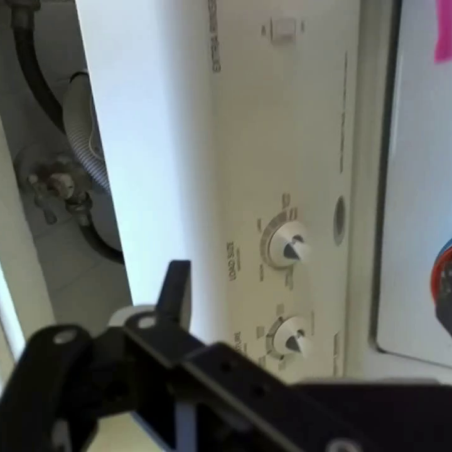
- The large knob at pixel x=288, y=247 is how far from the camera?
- Around 0.37 metres.
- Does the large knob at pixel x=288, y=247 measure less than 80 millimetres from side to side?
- yes
